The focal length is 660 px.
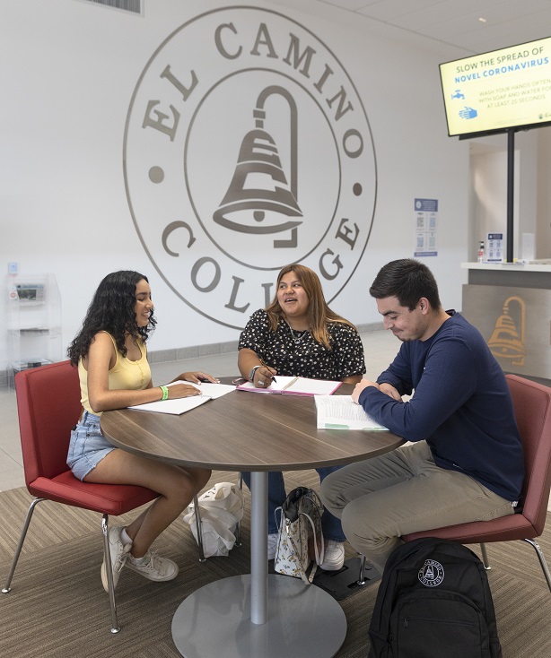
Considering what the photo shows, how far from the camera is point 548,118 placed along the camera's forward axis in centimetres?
534

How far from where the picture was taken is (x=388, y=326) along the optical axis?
213cm

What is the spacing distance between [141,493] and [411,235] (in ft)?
23.8

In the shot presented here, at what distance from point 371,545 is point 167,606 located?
2.70ft

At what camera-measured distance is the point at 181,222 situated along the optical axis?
653cm

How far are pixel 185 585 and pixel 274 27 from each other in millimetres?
6151

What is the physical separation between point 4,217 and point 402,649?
4.88 m

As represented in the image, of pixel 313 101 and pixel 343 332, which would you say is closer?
pixel 343 332

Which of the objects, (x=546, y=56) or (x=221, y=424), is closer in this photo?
(x=221, y=424)

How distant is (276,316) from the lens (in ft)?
9.66

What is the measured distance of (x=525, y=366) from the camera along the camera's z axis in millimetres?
5457

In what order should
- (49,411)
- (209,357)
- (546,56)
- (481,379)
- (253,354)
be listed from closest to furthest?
(481,379), (49,411), (253,354), (546,56), (209,357)

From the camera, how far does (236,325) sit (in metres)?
7.14

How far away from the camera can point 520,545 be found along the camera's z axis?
2.74 meters

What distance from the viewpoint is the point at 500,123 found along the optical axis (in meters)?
5.62

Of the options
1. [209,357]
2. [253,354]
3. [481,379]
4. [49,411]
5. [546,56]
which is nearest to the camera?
[481,379]

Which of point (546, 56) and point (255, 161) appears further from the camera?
point (255, 161)

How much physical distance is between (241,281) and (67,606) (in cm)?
501

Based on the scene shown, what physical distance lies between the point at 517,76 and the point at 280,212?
2823mm

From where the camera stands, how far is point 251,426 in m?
2.06

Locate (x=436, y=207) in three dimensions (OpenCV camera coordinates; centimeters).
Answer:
(225, -170, 922)

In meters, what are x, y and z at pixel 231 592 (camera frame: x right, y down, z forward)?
(-0.16, 0.95, 2.37)

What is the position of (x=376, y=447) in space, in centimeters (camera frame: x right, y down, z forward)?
(28, 33, 184)
